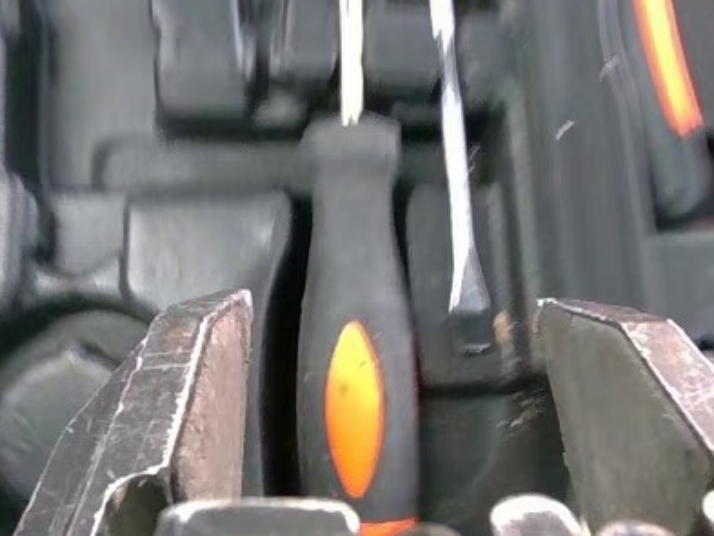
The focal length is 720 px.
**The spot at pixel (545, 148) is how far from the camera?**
The depth is 0.154 m.

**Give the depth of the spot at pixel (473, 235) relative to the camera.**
The camera is 0.158 m from the spot at pixel (473, 235).

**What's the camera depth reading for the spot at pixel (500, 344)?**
It's 0.150 m away.

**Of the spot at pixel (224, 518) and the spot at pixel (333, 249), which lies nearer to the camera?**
Pretty sure it's the spot at pixel (224, 518).

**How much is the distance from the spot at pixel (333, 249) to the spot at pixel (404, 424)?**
Around 0.038 m, point to point.

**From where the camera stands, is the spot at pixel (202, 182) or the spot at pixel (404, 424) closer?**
The spot at pixel (404, 424) is in front.

